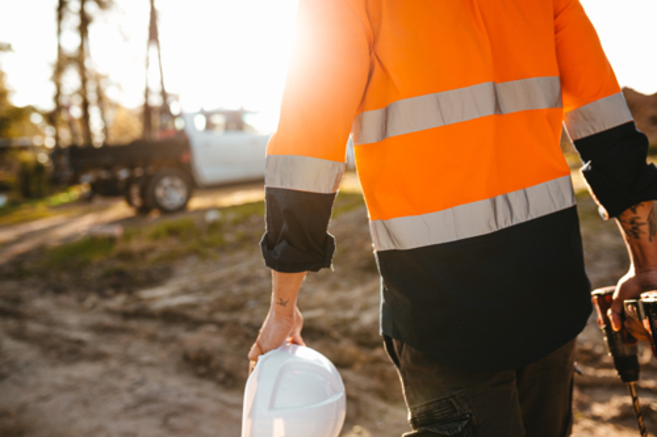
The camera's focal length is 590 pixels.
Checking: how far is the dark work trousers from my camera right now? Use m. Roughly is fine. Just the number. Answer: 1.2
